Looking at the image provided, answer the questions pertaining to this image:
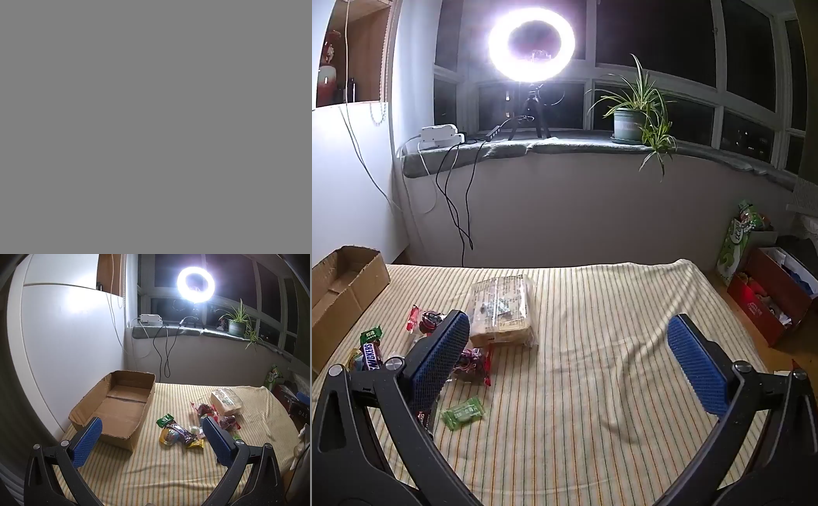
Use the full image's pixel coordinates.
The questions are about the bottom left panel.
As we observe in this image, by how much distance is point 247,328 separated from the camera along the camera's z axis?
518 mm

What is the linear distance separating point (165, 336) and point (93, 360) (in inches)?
17.37

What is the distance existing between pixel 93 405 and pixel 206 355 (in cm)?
67.9

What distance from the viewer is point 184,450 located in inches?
8.96

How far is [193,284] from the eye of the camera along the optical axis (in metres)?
0.578

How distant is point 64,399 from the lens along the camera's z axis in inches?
10.33

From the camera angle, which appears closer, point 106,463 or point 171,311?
point 106,463

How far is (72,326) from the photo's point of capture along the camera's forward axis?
0.256m

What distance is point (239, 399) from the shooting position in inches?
12.05

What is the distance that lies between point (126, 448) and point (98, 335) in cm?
41.7

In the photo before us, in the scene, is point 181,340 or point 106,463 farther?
point 181,340

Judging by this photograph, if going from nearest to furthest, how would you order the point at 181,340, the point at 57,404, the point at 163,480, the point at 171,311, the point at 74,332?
the point at 163,480
the point at 57,404
the point at 74,332
the point at 181,340
the point at 171,311

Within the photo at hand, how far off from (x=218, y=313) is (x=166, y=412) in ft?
4.676

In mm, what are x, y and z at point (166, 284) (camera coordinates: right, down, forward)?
(154, -1138, 1030)

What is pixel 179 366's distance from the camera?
0.748 meters

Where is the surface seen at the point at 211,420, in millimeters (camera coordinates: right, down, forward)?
(50, 33, 90)

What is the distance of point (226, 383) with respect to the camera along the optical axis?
0.762 metres

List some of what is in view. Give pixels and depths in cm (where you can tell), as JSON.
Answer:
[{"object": "cardboard box", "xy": [93, 398], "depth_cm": 32.2}, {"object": "clear-wrapped pack", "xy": [226, 402]}, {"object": "green candy", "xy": [164, 420], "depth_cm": 30.4}]
